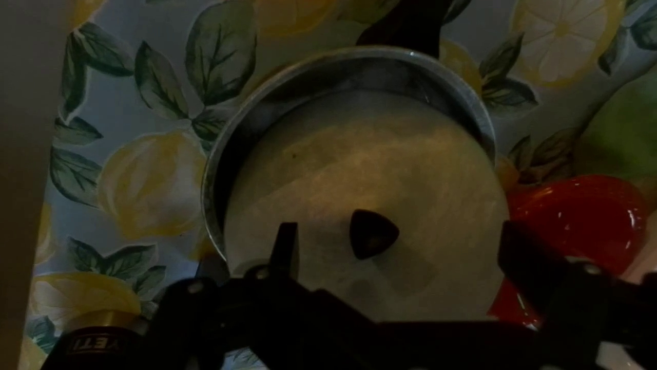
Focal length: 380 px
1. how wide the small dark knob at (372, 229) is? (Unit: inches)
~0.8 inches
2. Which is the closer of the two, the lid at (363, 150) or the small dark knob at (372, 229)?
the small dark knob
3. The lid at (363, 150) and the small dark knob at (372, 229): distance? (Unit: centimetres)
~5.3 centimetres
